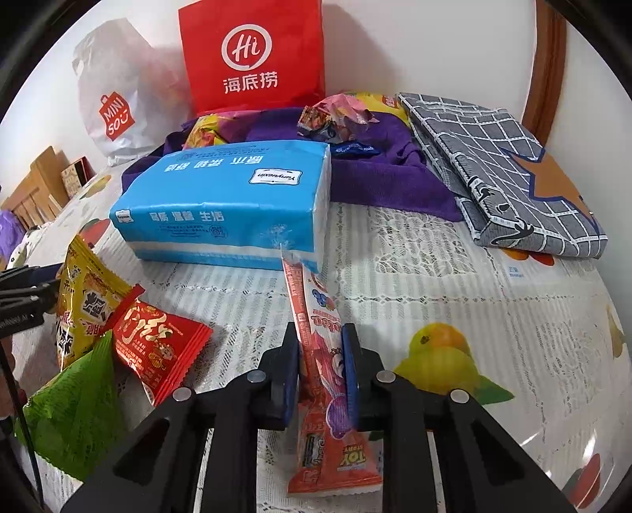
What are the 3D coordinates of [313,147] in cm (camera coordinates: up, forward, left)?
(8.2, 15.1, 0.5)

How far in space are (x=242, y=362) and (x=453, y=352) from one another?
0.12m

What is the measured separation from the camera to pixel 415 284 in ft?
0.49

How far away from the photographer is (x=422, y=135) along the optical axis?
285mm

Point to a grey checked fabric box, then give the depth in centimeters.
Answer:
(498, 170), 21.8 centimeters

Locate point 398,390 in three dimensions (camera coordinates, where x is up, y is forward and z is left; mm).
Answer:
(-39, 69, -25)

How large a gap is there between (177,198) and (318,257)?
0.09 meters

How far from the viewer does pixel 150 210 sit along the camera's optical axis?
4.76 inches

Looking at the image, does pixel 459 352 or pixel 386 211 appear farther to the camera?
pixel 386 211

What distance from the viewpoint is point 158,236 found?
0.455ft

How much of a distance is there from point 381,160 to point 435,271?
5.68 inches

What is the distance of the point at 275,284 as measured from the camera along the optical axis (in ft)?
0.49

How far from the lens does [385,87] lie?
14.21 inches

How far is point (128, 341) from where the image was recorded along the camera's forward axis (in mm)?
97

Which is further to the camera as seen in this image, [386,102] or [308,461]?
[386,102]

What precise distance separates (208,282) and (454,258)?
0.18 metres

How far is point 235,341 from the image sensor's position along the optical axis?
12.5 centimetres

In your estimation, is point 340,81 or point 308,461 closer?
point 308,461
